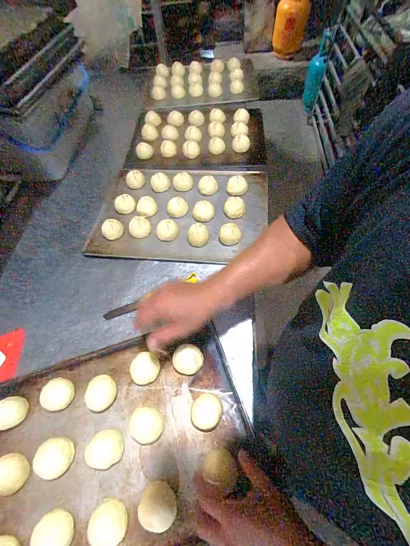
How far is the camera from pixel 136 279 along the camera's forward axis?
0.62m

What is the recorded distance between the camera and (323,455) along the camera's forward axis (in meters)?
0.36

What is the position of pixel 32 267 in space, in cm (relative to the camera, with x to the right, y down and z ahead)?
(-42.4, -1.4, 64.7)

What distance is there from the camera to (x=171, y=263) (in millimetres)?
632

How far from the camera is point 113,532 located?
0.36 metres

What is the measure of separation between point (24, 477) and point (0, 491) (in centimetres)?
3.1

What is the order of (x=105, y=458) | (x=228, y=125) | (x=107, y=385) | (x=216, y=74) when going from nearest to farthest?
(x=105, y=458) < (x=107, y=385) < (x=228, y=125) < (x=216, y=74)

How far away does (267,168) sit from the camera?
80.9cm

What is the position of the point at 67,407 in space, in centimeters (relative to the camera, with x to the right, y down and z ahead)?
(-24.6, 24.0, 47.0)

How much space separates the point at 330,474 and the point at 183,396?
242 millimetres

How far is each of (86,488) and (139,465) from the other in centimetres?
8.6

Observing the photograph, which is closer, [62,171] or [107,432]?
[107,432]

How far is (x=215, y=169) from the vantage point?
0.80 m

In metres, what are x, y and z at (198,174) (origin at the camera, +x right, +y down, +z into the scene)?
(-0.019, -0.296, 0.792)

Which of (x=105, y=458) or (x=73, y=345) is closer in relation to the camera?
(x=105, y=458)

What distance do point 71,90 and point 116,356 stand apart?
71.7cm

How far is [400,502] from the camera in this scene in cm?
18.8

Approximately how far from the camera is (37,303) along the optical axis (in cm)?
60.8

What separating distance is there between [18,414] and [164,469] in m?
0.27

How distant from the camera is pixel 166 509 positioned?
0.37 m

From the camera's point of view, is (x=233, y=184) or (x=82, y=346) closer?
(x=82, y=346)

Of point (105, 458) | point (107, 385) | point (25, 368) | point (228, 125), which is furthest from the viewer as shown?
point (228, 125)

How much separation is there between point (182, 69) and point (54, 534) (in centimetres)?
149.3
